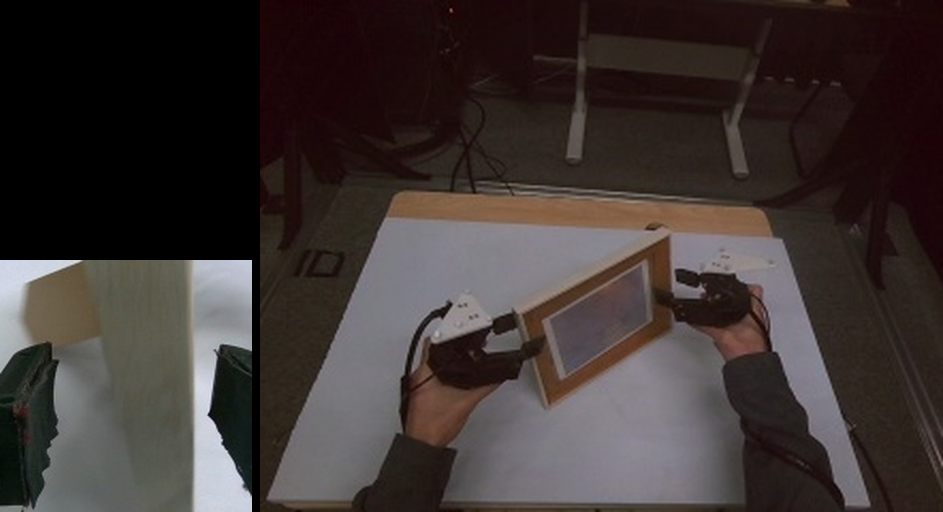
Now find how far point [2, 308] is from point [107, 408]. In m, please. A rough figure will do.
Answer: 0.16
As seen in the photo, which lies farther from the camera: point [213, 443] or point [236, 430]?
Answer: point [213, 443]
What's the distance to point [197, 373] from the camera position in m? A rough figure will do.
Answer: 0.32
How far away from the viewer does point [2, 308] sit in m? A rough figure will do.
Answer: 0.34
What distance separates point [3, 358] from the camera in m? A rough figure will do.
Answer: 0.29
